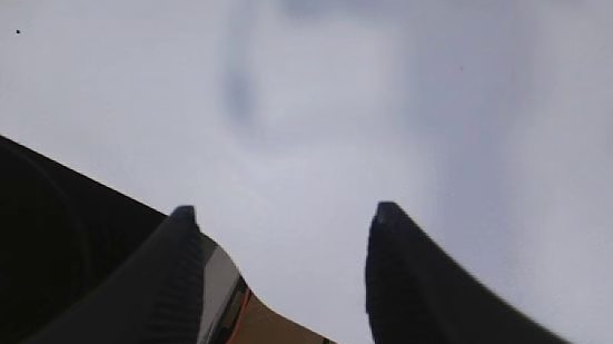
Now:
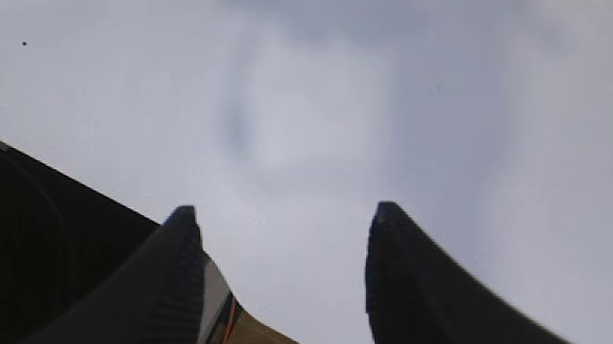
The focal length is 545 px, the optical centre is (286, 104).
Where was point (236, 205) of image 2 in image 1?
[242, 193]
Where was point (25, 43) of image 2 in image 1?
[16, 31]
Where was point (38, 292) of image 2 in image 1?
[50, 275]
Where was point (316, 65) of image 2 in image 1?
[321, 45]
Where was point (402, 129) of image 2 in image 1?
[413, 111]
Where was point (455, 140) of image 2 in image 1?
[470, 121]
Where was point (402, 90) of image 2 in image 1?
[412, 70]
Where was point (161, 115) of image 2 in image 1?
[161, 102]
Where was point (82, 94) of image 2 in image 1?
[79, 82]
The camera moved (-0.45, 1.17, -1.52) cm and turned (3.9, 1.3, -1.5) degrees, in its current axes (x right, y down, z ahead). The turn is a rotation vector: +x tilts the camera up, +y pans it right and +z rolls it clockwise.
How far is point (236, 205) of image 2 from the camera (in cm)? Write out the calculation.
Same point in image 1: (242, 193)
Lens distortion: small
Corrected for the turn = (242, 193) rotated by (-3.9, -1.3, 1.5) degrees = (226, 230)
Shift in y = 230 - 205 = 25 px
Pixels from centre = 230 - 104 = 126 px
Depth = (focal length × move down - pixels from centre × move ahead) / shift = (545 × 1.17 - 126 × (-1.52)) / 25 = (637.65 - (-191.52)) / 25 = 829.17 / 25 = 33.2 cm
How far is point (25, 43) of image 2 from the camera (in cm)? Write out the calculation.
Same point in image 1: (16, 31)
Lens distortion: small
Corrected for the turn = (16, 31) rotated by (-3.9, -1.3, 1.5) degrees = (4, 61)
Shift in x = 4 - 25 = -21 px
Pixels from centre = 4 - 286 = -282 px
Depth = (focal length × move right - pixels from centre × move ahead) / shift = (545 × (-0.45) - (-282) × (-1.52)) / (-21) = (-245.25 - 428.64) / (-21) = -673.89 / (-21) = 32.1 cm
